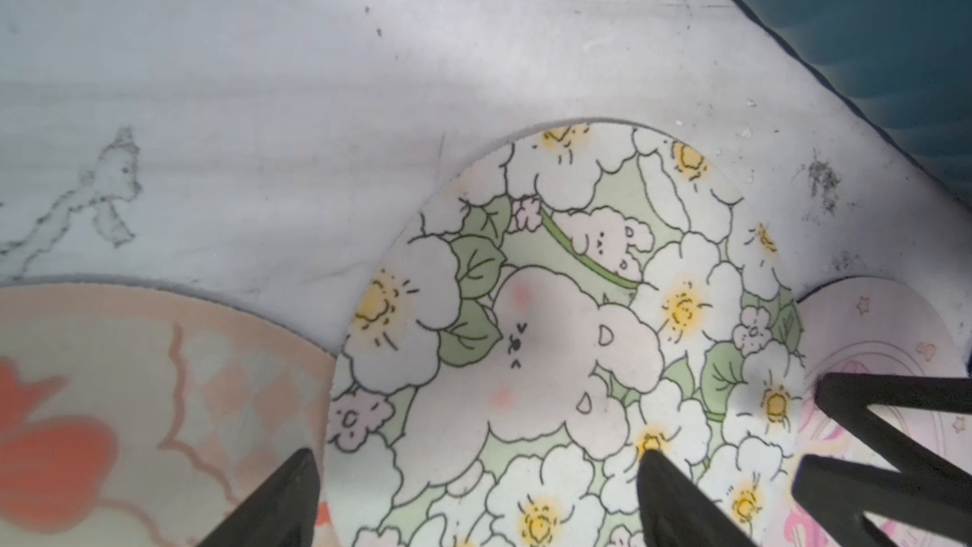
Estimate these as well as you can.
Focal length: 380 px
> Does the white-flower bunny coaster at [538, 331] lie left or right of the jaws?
Right.
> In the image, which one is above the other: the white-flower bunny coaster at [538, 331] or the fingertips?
The white-flower bunny coaster at [538, 331].
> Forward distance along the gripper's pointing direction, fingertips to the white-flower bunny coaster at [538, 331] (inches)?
About 1.4in.
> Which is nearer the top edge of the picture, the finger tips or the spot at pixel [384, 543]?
The finger tips.
